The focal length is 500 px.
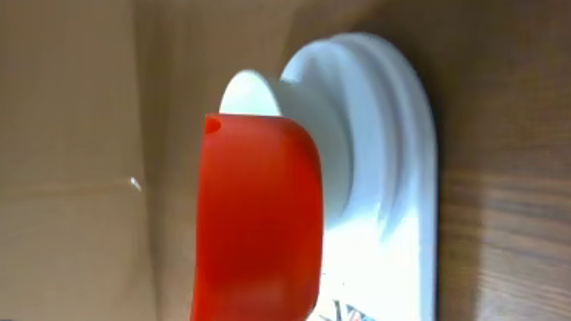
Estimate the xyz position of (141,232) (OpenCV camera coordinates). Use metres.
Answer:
(-0.321, 0.159, 1.077)

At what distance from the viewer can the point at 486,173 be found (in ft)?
0.877

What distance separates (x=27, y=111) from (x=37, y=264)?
0.324m

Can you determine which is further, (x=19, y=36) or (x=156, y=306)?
(x=156, y=306)

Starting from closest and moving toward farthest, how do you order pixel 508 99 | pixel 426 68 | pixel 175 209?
pixel 508 99, pixel 426 68, pixel 175 209

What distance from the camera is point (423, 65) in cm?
30.3

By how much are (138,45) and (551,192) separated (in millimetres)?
954

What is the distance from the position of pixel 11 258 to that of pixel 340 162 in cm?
92.3

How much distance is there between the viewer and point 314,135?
282 millimetres

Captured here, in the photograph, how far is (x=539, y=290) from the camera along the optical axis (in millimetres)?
244

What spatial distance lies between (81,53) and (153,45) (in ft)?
0.714

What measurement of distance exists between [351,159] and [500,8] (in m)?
0.102

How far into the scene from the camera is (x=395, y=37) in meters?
0.322

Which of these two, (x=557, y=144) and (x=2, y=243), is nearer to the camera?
(x=557, y=144)

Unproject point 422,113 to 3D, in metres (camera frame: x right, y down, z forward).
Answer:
(0.070, -0.024, 0.283)

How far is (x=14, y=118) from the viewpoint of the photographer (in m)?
0.967

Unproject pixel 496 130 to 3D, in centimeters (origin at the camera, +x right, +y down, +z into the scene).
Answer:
(9.9, -1.4, 26.2)

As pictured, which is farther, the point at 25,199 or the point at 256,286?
the point at 25,199

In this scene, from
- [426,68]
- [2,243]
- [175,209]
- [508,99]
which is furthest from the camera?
[2,243]

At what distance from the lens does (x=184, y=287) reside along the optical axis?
844 millimetres

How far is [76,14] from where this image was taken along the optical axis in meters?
1.022

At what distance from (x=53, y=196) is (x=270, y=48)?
2.381 feet

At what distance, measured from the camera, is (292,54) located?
44.3 cm
